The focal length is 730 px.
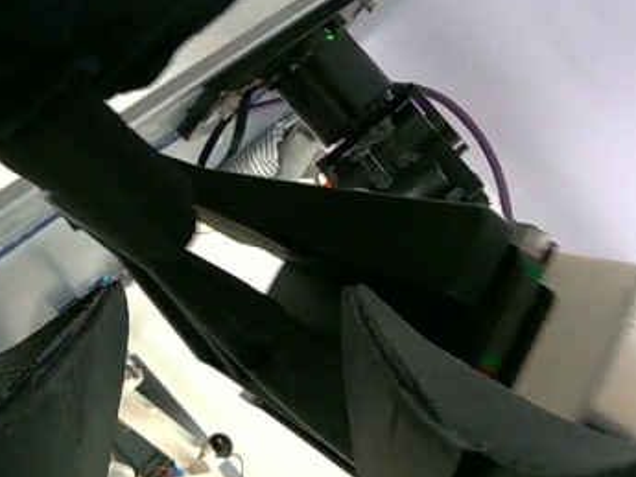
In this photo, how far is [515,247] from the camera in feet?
0.544

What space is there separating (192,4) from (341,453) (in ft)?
0.408

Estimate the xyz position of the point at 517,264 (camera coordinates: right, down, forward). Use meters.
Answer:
(0.044, 0.006, 0.165)

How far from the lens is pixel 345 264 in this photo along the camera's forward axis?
6.90 inches

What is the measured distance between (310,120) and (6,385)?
0.394 m

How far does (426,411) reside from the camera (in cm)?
8.8

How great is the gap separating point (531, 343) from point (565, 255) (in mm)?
23

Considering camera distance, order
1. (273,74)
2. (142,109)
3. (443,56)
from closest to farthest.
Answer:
(142,109)
(273,74)
(443,56)

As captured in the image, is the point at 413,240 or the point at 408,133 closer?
the point at 413,240

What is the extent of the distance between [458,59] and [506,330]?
25.85 inches

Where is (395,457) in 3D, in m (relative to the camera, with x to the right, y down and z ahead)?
(0.010, 0.028, 0.094)

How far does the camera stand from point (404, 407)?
0.089 m

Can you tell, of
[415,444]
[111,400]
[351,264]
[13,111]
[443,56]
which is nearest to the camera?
[415,444]

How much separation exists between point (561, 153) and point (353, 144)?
379 millimetres

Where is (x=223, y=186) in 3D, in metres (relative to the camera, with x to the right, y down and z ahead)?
(-0.025, -0.014, 0.194)

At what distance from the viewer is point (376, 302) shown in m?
0.139

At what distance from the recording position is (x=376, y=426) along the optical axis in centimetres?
10.9

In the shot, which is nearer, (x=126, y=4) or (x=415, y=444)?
(x=415, y=444)

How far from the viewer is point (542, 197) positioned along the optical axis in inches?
31.62

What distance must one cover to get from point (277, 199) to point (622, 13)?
0.584 meters

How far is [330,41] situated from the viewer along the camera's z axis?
1.509ft

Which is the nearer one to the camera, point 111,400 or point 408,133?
point 111,400

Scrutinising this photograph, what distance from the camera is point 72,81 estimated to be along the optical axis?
0.154 meters
